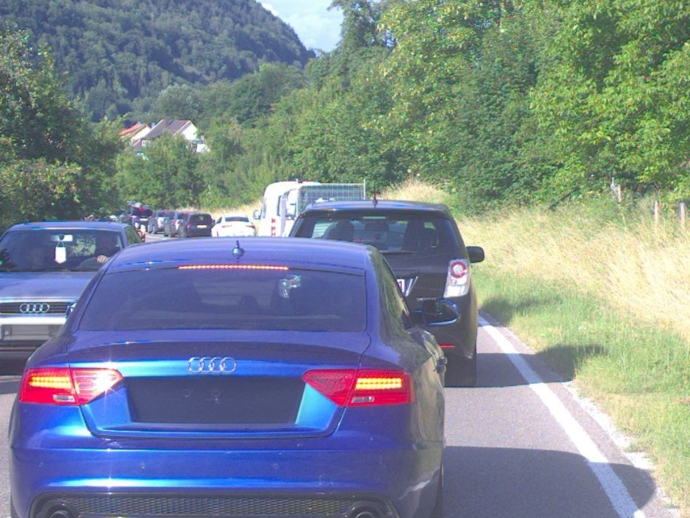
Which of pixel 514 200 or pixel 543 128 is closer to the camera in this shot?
pixel 543 128

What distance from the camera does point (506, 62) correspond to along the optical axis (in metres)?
74.9

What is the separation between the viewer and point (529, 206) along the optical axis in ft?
230

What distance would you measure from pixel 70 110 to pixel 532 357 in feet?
91.2

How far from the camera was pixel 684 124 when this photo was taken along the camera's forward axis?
46613 millimetres

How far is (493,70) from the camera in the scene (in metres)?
75.8

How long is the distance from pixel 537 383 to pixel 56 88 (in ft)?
104

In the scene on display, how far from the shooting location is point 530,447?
48.9 feet

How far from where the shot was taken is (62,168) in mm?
45062

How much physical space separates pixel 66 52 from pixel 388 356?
41940 mm

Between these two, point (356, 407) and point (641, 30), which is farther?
point (641, 30)

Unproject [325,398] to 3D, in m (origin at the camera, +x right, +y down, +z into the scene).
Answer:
(-0.07, 0.54, 8.82)

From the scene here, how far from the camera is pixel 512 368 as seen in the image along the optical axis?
2218 cm

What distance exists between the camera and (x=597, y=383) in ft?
66.2

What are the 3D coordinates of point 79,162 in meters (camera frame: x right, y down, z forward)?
(-5.81, -2.10, 50.27)

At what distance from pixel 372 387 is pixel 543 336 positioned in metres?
18.9

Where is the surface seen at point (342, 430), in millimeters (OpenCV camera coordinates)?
(-10, 656, 8820)

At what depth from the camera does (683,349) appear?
21.0 meters

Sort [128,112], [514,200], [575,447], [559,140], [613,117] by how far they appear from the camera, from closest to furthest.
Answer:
[575,447]
[613,117]
[128,112]
[559,140]
[514,200]

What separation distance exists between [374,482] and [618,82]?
4224 cm

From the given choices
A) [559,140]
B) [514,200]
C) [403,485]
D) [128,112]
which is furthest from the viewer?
[514,200]

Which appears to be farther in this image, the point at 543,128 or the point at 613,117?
the point at 543,128

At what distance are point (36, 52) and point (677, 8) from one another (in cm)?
1364
